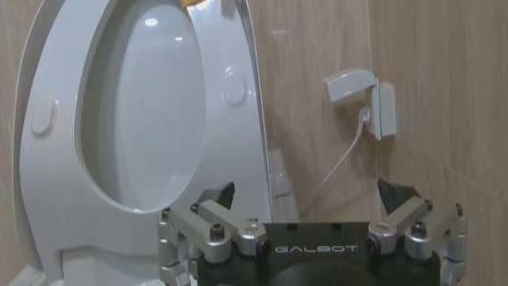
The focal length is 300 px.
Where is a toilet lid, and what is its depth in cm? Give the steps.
Pixel: (140, 108)
Edges: (17, 102), (256, 74)
Size in pixels = √((256 - 17)² + (102 - 74)²) = 241 px
Real size ≈ 37.3 cm
Distance = focal length · real size / size in pixels = 300 · 37.3 / 241 = 46.4 cm
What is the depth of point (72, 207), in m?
0.439
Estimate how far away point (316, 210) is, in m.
0.822
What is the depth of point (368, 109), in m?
0.727
